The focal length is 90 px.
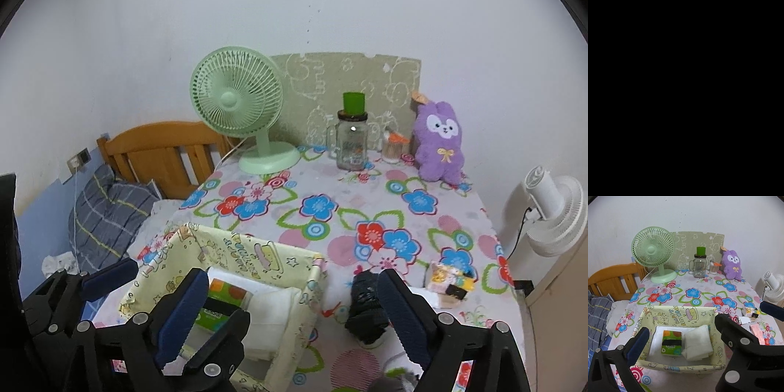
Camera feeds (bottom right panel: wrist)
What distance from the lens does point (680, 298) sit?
0.416 m

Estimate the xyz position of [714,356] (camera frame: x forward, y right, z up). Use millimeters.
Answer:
(164, 63, -138)

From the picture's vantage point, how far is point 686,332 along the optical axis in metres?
0.265

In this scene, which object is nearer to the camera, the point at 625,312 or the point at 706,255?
the point at 625,312

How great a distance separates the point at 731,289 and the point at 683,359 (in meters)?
0.414

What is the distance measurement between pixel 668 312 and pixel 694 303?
0.168 metres

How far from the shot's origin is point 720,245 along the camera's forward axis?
0.563 m

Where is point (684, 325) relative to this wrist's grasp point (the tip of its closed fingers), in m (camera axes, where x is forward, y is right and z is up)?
(0.141, -0.006, -0.050)

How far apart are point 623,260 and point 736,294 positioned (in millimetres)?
838

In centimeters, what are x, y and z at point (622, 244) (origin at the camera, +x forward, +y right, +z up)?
(51.6, -48.6, 39.3)

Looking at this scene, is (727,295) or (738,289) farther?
(738,289)

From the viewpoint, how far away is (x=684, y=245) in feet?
1.893

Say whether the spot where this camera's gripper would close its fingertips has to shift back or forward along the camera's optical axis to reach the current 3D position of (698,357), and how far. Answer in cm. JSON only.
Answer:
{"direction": "forward", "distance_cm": 4.9}

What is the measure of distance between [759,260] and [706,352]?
0.859 m

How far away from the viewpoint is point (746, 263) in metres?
0.631

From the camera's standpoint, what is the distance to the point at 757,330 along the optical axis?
251mm

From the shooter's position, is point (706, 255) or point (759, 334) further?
point (706, 255)

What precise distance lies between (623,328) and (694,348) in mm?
284

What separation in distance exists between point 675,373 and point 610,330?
466 mm

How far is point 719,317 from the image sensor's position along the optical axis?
0.284 feet

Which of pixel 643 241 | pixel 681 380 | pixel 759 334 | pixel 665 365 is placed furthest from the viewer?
pixel 643 241

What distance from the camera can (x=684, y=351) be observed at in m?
0.203

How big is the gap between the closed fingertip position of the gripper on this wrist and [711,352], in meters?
0.115

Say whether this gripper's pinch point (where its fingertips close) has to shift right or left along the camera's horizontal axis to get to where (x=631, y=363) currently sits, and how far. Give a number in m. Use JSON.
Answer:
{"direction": "left", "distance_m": 0.053}

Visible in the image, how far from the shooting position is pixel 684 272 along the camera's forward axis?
63.4 cm

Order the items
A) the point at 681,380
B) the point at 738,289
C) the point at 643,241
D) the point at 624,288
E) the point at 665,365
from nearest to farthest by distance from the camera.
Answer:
the point at 665,365 → the point at 681,380 → the point at 643,241 → the point at 738,289 → the point at 624,288

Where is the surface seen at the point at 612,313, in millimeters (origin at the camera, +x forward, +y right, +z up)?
(452, -482, -118)
